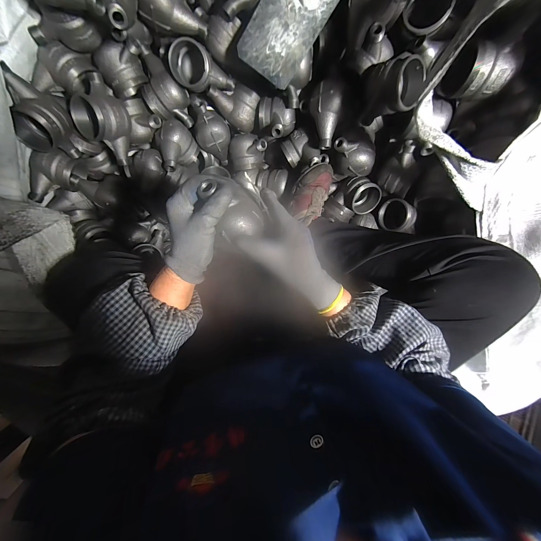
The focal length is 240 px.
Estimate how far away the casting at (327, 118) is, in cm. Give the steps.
Edges: (332, 78), (321, 149)
Real size ≈ 14.7 cm
Size in the image = √((332 − 321)² + (149 − 78)²) = 72 px
Distance from the camera = focal length × real size ÷ size in the image = 240 × 14.7 ÷ 72 = 49.0 cm
